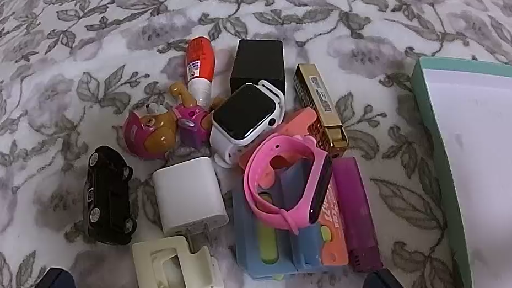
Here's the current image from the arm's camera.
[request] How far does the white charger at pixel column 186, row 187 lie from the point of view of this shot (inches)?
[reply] 8.5 inches
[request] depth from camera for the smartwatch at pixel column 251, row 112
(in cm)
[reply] 21.2 centimetres
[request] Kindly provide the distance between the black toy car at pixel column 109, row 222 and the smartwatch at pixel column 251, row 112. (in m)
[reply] 0.117 metres
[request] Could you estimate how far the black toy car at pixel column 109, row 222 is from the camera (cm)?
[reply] 21.6 centimetres
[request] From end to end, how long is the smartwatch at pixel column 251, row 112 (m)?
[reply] 0.059 metres
